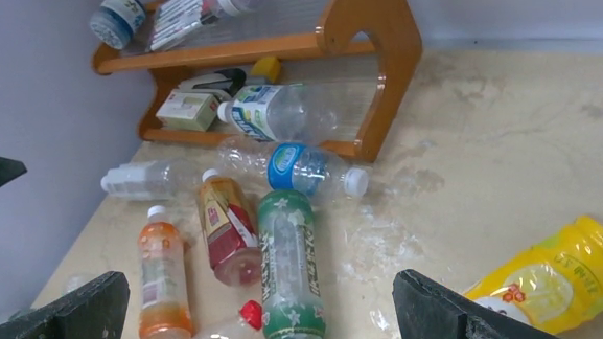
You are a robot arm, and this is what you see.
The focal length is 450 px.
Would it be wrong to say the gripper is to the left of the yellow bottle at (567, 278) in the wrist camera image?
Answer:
No
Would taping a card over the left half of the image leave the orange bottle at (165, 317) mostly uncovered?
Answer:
No
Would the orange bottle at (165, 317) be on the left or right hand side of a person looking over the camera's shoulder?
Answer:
Left
